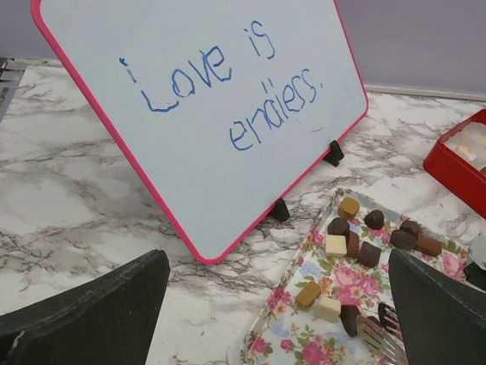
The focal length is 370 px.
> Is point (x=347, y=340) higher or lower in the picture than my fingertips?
lower
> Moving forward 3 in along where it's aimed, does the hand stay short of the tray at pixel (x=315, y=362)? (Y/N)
N
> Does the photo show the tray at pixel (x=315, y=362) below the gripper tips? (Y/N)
Y
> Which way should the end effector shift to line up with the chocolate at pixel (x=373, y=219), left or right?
right
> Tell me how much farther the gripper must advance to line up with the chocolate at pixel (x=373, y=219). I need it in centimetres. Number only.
24.4
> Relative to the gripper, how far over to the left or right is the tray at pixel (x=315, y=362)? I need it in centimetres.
right by 2.9
